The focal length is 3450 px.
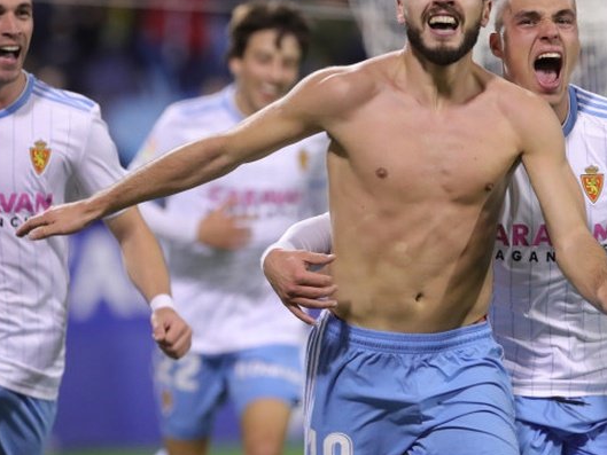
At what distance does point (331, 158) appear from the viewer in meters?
11.4

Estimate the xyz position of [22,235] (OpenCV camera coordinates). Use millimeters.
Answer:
(-896, 26, 11011)

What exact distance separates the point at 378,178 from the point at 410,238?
8.8 inches

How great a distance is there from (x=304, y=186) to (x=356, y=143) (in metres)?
6.44

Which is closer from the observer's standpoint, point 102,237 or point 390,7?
point 390,7

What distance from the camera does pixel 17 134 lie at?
12842 millimetres

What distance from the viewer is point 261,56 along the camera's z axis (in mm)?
17209

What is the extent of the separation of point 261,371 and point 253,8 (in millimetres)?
1873

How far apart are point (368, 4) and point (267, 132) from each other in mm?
9778

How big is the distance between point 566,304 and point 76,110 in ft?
6.86

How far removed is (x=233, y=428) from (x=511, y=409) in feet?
63.6

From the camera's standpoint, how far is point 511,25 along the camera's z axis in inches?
479

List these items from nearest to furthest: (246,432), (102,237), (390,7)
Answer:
(246,432), (390,7), (102,237)

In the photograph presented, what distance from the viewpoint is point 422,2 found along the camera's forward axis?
11.0m

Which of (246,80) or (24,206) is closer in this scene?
(24,206)

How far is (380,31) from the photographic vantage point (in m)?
20.6

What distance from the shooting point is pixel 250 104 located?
57.5ft

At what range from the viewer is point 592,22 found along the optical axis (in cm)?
1769

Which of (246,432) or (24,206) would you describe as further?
(246,432)

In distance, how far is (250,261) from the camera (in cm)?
1757

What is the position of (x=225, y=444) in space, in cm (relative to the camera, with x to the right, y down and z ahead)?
(-69, 192, 3058)

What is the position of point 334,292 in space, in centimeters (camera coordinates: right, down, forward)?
(10, 21, 1114)

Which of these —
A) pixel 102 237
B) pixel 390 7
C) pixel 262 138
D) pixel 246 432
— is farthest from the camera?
pixel 102 237
